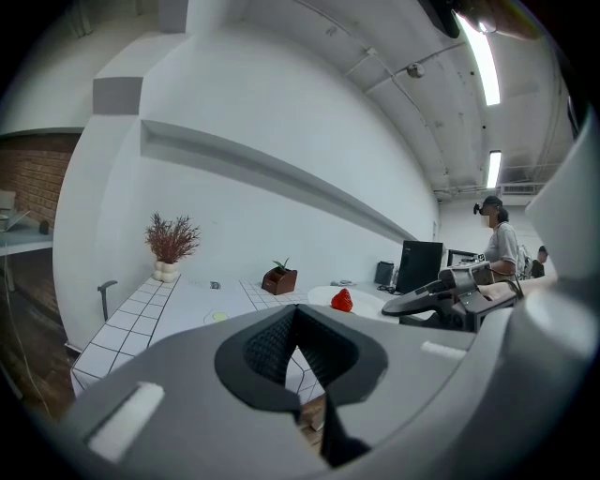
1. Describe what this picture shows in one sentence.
A wide-angle view past a dark gripper shows a white-walled room with a tabletop holding a vase of dried branches, a small plant in a brown holder and a red object, while a person wearing a headset stands at the right.
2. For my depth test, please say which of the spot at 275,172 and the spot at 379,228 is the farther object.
the spot at 379,228
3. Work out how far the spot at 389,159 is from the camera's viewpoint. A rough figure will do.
150 cm
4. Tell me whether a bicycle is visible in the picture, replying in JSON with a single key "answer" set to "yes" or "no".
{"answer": "no"}
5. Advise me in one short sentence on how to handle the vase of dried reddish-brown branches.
Grip the pale vase gently at its body and keep clear of the brittle branches.
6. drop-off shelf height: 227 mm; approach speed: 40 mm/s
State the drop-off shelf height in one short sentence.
The drop-off shelf height is 227 mm.
